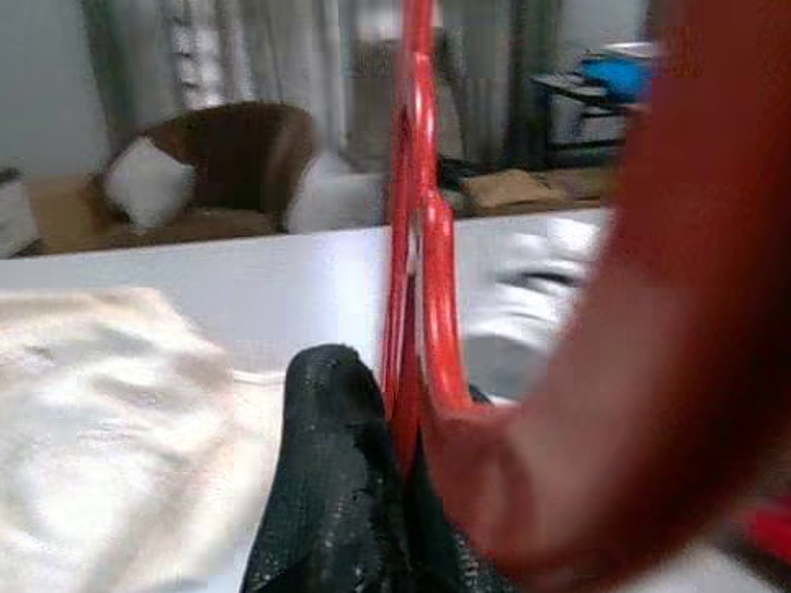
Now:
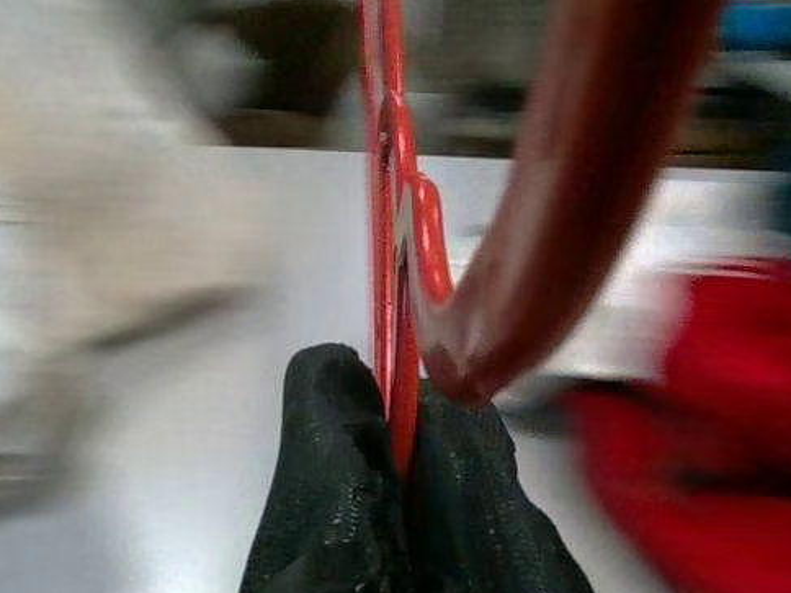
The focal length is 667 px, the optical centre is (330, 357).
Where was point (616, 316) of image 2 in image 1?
hidden
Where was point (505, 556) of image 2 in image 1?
on the gripper
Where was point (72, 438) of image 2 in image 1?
[129, 555]
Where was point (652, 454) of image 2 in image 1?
hidden
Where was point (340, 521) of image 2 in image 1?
on the gripper
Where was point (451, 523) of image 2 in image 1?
on the gripper
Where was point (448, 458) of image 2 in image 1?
on the gripper
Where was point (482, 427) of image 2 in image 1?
on the gripper
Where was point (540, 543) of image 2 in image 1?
on the gripper
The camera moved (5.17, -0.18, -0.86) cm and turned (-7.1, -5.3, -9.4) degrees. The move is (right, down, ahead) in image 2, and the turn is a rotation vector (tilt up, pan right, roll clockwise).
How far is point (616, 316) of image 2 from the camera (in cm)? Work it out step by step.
Same point in image 1: hidden, so can't triangulate
Estimated depth ≈ 29.6 cm
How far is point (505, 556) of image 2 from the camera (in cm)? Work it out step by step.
Same point in image 1: it moves with the camera, so can't triangulate
Estimated depth ≈ 6.1 cm
